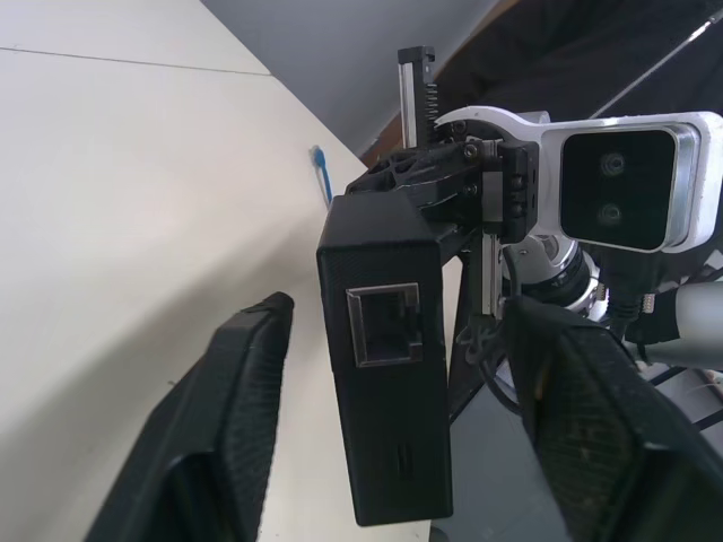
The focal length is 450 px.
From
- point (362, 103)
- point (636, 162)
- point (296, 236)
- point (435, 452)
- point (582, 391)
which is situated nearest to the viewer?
point (582, 391)

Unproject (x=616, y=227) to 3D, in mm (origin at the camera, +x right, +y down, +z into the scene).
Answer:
(86, -15, 148)

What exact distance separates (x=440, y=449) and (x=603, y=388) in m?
0.039

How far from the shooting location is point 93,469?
162mm

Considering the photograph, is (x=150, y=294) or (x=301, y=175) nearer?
(x=150, y=294)

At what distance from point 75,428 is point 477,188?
17.4 cm

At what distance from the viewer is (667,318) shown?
1.137 feet

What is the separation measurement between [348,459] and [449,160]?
0.347 ft

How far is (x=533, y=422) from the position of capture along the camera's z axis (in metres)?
0.091

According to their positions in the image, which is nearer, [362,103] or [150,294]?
[150,294]

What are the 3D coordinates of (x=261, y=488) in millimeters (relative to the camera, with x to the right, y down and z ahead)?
(-19, 41, 84)

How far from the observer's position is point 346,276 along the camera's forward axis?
0.272ft

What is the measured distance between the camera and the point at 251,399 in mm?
78

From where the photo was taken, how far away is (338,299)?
83 mm

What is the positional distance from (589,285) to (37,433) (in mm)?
313

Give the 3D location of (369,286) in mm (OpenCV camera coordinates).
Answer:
(2, 2, 84)

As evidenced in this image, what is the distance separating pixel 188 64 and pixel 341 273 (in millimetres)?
457

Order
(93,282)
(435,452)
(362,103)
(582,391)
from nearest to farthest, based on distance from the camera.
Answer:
1. (582,391)
2. (435,452)
3. (93,282)
4. (362,103)

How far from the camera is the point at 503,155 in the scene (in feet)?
0.506

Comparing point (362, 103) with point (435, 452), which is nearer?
point (435, 452)

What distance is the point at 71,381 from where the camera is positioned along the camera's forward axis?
0.176m

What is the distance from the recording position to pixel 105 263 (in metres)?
0.221
